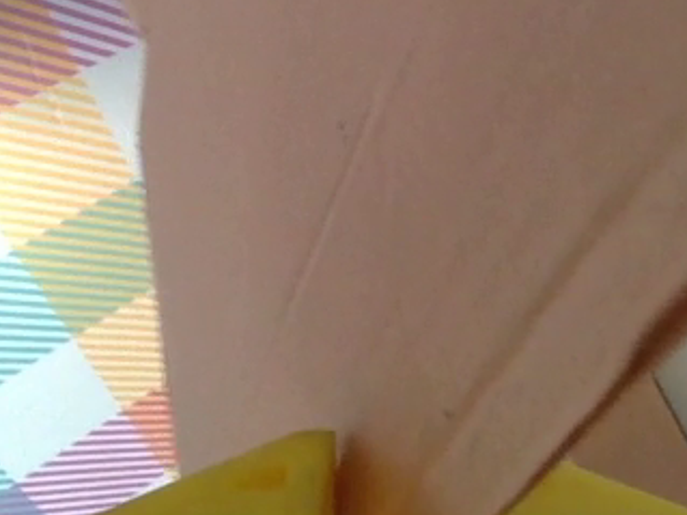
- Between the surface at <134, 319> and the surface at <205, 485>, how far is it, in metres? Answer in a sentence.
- The surface at <134, 319> lies at a distance from the surface at <205, 485> of about 0.565m.
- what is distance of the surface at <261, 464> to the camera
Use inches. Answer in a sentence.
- The depth of the surface at <261, 464> is 3.4in.
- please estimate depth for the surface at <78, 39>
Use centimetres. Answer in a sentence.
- The surface at <78, 39> lies at roughly 49.5cm from the camera.
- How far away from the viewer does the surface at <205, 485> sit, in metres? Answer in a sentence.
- The distance from the camera to the surface at <205, 485> is 0.080m.
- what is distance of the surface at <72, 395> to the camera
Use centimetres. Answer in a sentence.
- In this image, the depth of the surface at <72, 395> is roughly 63.1cm.
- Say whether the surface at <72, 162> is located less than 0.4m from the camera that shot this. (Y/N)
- N.
